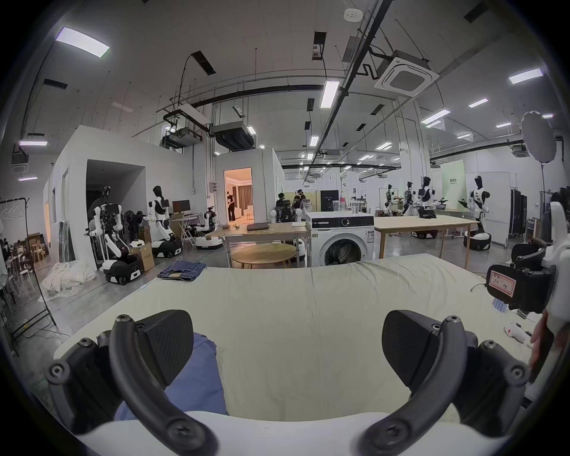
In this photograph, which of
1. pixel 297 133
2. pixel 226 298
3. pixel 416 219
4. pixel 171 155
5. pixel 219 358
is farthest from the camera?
pixel 297 133

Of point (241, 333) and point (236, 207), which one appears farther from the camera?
point (236, 207)

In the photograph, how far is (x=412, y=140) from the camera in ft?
15.635

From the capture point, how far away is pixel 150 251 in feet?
7.988

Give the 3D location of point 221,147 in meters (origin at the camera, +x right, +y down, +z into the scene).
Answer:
(-2.564, -3.259, 6.025)

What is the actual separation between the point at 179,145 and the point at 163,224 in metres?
3.585

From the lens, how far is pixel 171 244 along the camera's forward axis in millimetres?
3020

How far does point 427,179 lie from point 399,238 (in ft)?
5.715

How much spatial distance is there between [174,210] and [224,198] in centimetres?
218.1

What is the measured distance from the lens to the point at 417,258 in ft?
3.142

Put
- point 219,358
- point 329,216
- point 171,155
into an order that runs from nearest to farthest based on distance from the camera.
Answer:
point 219,358 < point 329,216 < point 171,155

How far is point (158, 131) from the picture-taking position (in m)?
4.116

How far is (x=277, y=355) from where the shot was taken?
1.283ft

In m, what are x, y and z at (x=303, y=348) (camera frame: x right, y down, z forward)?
(0.055, 0.353, 0.414)

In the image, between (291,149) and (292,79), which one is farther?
(291,149)

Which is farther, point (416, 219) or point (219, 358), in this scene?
point (416, 219)

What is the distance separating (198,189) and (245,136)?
252.9 centimetres

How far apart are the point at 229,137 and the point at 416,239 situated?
6179 millimetres

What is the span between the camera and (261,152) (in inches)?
236.24

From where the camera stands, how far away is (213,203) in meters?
6.003

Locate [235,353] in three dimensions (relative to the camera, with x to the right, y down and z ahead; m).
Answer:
(-0.144, 0.365, 0.394)

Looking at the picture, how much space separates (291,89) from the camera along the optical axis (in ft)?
9.942

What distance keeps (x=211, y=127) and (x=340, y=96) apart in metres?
3.941
